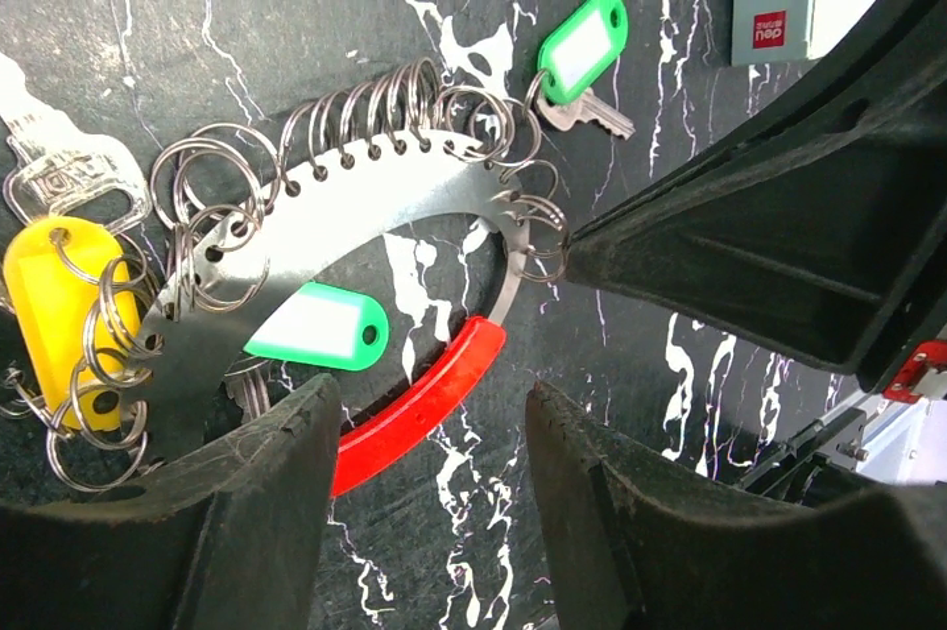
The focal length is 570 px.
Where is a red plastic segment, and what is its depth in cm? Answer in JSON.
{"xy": [381, 440], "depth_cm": 17.4}
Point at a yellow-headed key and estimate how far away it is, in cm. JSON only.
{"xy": [52, 293], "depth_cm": 11.4}
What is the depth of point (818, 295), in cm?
14.4
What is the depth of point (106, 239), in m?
0.121
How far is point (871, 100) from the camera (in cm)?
11.5
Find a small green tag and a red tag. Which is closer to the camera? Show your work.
Small green tag: pixel (323, 330), depth: about 15.5 cm
Red tag: pixel (765, 40), depth: about 23.0 cm
Depths: 15.5 < 23.0
Closer: small green tag
